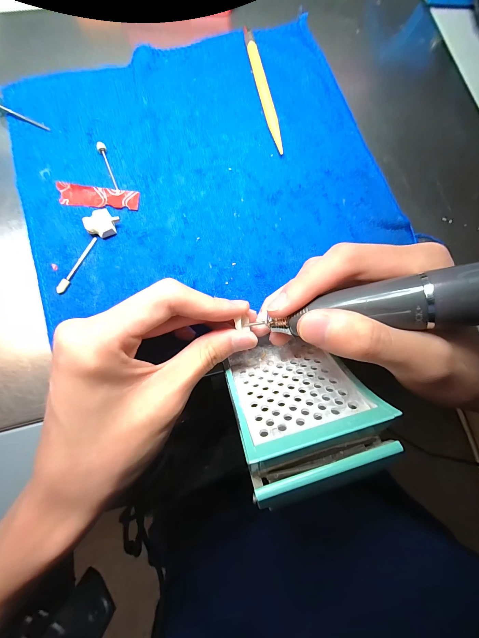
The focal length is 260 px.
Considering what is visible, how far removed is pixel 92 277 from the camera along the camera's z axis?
193mm

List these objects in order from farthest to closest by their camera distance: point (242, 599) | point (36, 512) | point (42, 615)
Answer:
point (242, 599), point (42, 615), point (36, 512)

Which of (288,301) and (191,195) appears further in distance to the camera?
(191,195)

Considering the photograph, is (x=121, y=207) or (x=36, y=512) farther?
(x=121, y=207)

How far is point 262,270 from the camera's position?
0.20m

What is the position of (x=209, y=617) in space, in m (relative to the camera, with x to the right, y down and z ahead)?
(-0.029, 0.295, 0.257)

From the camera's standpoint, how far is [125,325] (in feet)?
0.39

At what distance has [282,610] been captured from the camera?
24.7 cm

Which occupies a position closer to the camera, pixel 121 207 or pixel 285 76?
pixel 121 207

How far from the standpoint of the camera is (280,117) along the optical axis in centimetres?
22.4

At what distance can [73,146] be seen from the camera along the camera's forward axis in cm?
21.0

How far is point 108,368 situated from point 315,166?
0.725 ft

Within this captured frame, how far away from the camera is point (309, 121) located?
0.743 ft

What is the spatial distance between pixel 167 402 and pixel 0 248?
0.750 feet

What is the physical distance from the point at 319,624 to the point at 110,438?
267mm

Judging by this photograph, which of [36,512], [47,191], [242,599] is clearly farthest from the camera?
[242,599]

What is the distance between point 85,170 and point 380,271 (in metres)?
0.23

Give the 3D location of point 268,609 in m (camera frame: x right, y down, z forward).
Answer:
(0.028, 0.281, 0.252)

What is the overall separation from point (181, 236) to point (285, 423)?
0.15m

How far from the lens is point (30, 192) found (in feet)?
0.65

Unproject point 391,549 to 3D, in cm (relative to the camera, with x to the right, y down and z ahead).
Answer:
(13.6, 20.7, 23.4)

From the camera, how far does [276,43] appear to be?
9.36 inches

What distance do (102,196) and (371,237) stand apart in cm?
21.7
